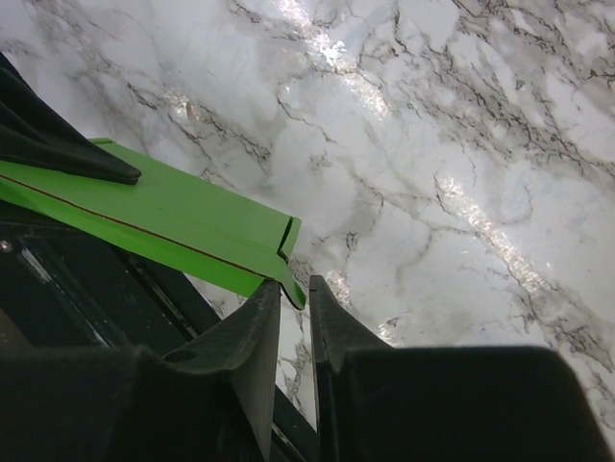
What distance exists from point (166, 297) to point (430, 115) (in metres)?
0.249

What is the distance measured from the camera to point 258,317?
0.103 metres

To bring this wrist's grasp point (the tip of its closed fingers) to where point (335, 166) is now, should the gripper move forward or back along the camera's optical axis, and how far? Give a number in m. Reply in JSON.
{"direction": "forward", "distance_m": 0.123}

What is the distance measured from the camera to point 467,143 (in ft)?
0.835

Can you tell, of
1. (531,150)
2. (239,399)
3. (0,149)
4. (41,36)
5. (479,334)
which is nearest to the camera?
(239,399)

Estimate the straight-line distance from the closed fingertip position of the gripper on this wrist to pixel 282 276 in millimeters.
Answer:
10

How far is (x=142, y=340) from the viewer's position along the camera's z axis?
1.057 feet

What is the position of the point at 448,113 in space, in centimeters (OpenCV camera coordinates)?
(9.3, -8.1, 25.4)

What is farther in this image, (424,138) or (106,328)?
(106,328)

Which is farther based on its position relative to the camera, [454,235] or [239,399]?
[454,235]

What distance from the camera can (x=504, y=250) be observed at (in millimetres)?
261

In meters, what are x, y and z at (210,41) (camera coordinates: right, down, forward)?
(-0.072, -0.139, 0.273)

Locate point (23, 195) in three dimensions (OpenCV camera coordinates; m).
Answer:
(-0.118, -0.015, 0.154)

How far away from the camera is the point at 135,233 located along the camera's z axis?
156 mm

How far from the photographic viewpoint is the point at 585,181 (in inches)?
9.68

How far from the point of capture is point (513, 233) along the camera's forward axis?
0.258m

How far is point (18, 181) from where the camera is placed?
0.147m

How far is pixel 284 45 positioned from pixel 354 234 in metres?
0.142

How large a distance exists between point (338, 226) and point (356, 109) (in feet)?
0.275

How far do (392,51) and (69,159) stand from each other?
206 millimetres

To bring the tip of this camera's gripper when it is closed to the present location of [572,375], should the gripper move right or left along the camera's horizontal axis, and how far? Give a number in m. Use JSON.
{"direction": "right", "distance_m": 0.029}

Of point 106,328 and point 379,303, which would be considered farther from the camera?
point 106,328

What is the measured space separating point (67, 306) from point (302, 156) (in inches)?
9.59

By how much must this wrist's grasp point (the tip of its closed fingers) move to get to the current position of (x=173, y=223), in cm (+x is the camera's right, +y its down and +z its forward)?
(-5.2, -2.4, 1.0)

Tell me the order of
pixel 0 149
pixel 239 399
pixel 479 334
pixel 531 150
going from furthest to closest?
pixel 479 334 → pixel 531 150 → pixel 0 149 → pixel 239 399

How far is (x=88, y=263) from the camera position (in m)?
0.320

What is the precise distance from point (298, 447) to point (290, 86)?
289 mm
